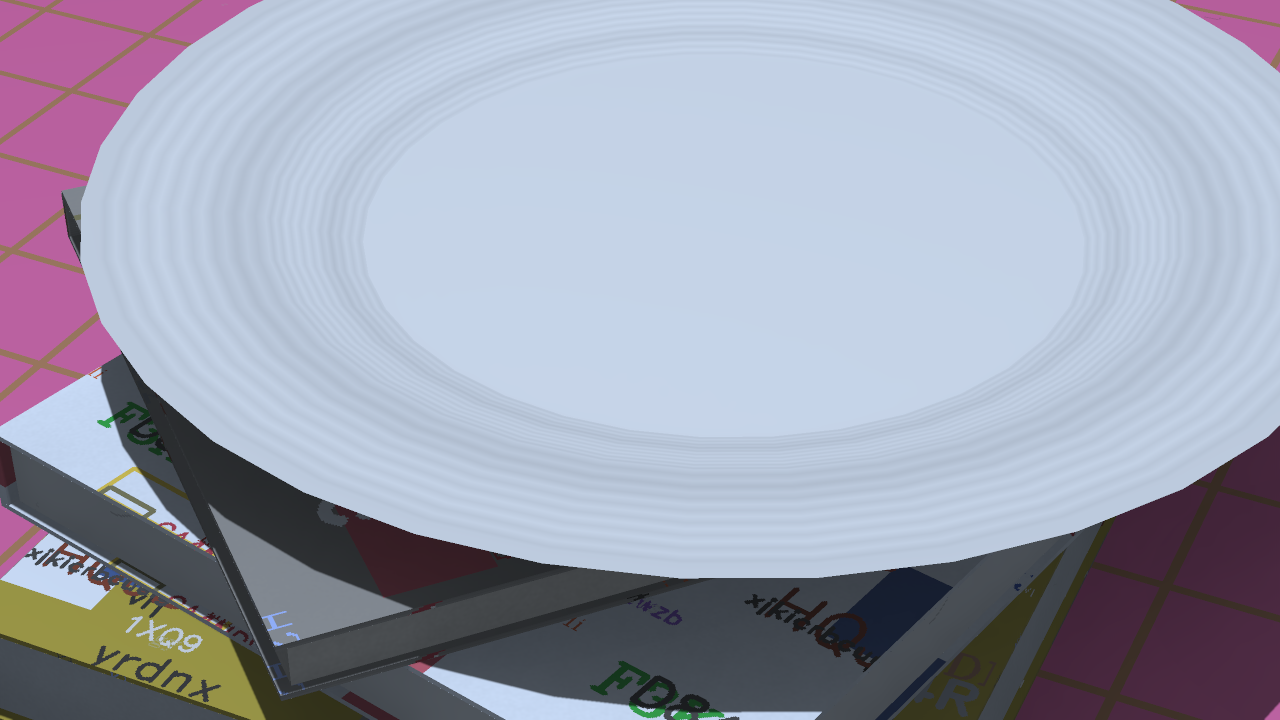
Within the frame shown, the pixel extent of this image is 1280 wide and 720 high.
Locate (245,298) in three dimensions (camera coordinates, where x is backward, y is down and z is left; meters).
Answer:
(-0.398, -0.010, 0.063)

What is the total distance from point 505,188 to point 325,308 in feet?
0.171

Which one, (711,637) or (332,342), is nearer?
(711,637)

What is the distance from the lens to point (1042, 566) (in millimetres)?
400

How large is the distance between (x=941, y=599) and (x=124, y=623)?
0.420ft

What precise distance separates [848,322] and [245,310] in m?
0.098

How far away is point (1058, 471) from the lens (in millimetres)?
358

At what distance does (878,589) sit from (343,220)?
11.9 centimetres

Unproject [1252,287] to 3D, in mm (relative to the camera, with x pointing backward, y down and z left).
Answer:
(-399, -12, -99)

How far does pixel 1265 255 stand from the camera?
40.6 centimetres

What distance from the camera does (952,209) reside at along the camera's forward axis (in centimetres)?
43.4

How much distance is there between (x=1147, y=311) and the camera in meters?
0.398

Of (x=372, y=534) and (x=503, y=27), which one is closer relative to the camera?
(x=372, y=534)

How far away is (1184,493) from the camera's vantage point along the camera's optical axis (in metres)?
0.450

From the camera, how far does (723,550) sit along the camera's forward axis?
34.1 cm

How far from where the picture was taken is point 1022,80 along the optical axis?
46.5 cm

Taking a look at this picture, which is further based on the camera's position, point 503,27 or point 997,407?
point 503,27
